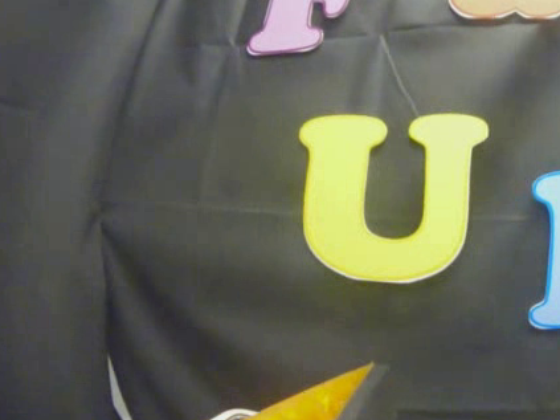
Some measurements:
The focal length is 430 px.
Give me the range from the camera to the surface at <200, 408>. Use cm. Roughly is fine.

84

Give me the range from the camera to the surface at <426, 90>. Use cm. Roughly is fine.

64

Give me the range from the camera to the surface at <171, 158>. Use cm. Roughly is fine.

83

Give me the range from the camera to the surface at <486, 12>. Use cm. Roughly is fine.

58

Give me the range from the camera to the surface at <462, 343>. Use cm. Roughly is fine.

60

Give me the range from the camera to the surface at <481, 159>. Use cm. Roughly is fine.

59

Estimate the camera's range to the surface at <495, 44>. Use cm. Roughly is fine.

58

